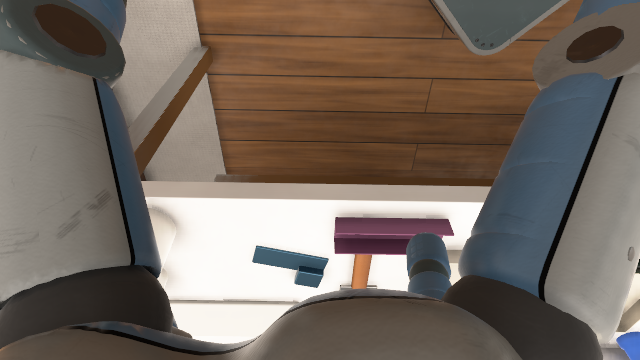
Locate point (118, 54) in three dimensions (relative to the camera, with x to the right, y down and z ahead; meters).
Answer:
(-0.042, -0.026, 0.075)

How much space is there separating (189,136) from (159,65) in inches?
10.74

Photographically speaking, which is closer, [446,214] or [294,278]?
[446,214]

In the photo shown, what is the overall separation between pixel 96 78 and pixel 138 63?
1263 millimetres

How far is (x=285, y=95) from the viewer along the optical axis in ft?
4.044

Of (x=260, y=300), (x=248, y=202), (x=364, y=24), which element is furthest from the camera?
(x=364, y=24)

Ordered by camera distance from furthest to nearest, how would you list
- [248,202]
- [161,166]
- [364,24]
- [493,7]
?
1. [161,166]
2. [364,24]
3. [493,7]
4. [248,202]

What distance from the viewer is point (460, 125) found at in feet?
4.279

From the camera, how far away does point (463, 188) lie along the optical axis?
56.7cm

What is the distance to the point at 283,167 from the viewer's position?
56.38 inches

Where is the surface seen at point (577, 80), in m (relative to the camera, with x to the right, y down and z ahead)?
(0.045, -0.017, 0.062)

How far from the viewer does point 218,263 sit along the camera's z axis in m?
0.640

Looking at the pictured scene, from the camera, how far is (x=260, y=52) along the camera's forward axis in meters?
1.138

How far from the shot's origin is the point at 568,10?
105.4 centimetres

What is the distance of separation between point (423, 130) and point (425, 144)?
6.5 cm

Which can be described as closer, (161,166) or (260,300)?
(260,300)

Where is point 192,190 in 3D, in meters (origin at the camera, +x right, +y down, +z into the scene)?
(-0.198, 0.016, 0.552)

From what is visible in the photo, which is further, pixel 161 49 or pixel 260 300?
pixel 161 49

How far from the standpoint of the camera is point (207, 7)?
41.51 inches

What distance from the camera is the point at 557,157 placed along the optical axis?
56 millimetres

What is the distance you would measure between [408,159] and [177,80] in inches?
34.79

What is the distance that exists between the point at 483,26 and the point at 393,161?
643mm

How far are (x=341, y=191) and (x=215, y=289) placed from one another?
0.335 metres
